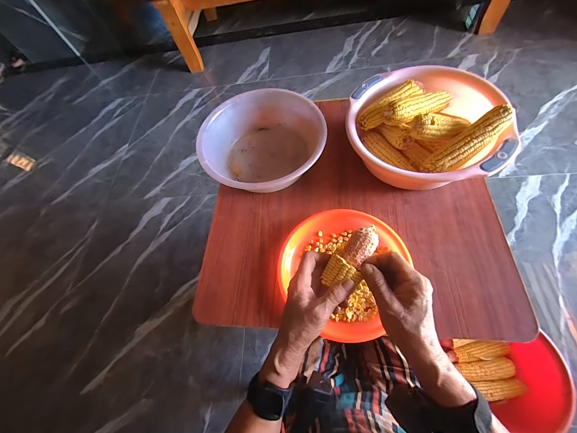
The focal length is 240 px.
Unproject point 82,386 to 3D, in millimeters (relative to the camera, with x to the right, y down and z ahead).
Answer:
(-690, 571, 819)

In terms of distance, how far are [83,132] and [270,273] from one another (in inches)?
54.76

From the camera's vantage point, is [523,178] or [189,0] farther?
[189,0]

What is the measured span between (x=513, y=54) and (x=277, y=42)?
1.358 metres

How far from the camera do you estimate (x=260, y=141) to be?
636mm

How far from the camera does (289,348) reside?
280 mm

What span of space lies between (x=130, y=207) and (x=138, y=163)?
0.279 meters

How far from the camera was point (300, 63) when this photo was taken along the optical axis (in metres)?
1.489

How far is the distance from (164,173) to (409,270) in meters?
1.204

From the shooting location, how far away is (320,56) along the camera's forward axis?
1499 millimetres

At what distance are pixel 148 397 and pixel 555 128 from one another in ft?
6.602

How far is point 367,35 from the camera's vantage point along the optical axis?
1.537 m

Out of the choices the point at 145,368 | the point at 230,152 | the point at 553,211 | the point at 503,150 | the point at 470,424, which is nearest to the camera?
the point at 470,424

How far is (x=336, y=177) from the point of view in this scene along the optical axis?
55.7cm

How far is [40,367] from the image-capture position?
2.817ft

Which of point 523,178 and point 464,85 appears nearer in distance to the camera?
point 464,85

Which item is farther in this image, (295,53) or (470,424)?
(295,53)

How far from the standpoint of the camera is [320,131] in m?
0.530

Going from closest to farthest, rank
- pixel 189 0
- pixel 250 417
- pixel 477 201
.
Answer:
pixel 250 417, pixel 477 201, pixel 189 0

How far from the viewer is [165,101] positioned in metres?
1.408

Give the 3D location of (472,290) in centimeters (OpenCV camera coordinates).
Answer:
(31.6, 12.7, 42.0)

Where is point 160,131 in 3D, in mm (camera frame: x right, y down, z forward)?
(-697, -463, 1332)

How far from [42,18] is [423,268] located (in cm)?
247.4
